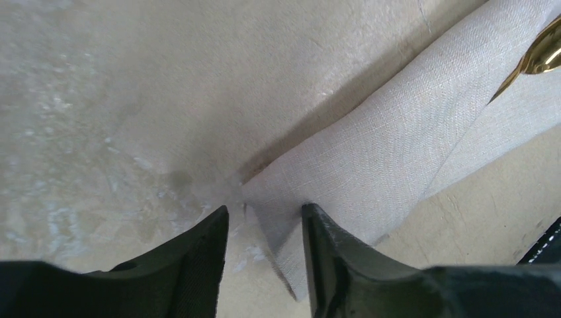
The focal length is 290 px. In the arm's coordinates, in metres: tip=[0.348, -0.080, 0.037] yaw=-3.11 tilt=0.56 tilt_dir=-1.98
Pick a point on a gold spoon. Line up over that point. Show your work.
Gold spoon: pixel (540, 61)
Spot straight below the gripper: (269, 209)
Offset right in the image ≈ 0.191 m
Offset up in the image ≈ 0.074 m
Image right, in the arm's axes = (cos(yaw), sin(yaw)) = (cos(-3.11), sin(-3.11)) = (-1.000, -0.032)
Image up, in the arm's axes = (-sin(yaw), cos(yaw)) = (0.032, -1.000)
Move = offset right * image right + offset up * image up = 0.191 * (-1.000, -0.032) + 0.074 * (0.032, -1.000) = (-0.189, -0.080) m
Goal = tip + move = (0.348, -0.080) + (-0.189, -0.080) = (0.159, -0.160) m
Distance to move = sqrt((-0.189)^2 + (-0.080)^2) = 0.205 m
Lined up to begin with (within 0.02 m)? 0.205 >= 0.02, so no
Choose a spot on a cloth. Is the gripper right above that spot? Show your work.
Cloth: pixel (423, 132)
Spot straight below the gripper: (269, 209)
Offset right in the image ≈ 0.090 m
Offset up in the image ≈ 0.035 m
Image right, in the arm's axes = (cos(yaw), sin(yaw)) = (cos(-3.11), sin(-3.11)) = (-1.000, -0.032)
Image up, in the arm's axes = (-sin(yaw), cos(yaw)) = (0.032, -1.000)
Move = offset right * image right + offset up * image up = 0.090 * (-1.000, -0.032) + 0.035 * (0.032, -1.000) = (-0.089, -0.038) m
Goal = tip + move = (0.348, -0.080) + (-0.089, -0.038) = (0.259, -0.118) m
Distance to move = sqrt((-0.089)^2 + (-0.038)^2) = 0.097 m
Lined up (within 0.02 m)? 0.097 >= 0.02, so no
